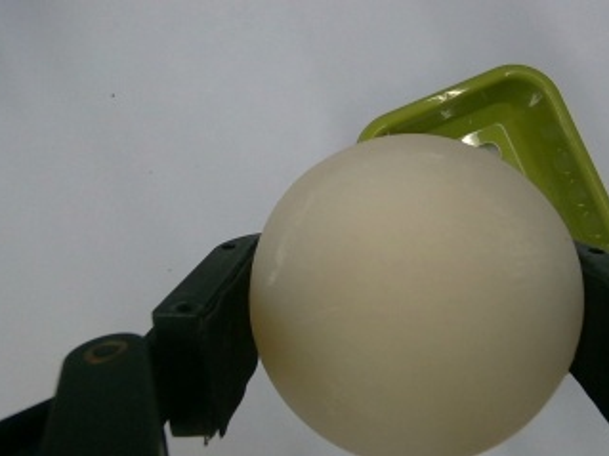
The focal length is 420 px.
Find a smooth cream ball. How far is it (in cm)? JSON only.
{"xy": [417, 292], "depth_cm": 7.2}
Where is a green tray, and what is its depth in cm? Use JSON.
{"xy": [501, 109], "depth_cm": 19.4}
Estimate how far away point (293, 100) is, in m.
0.212
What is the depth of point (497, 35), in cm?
21.1
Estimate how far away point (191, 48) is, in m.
0.216
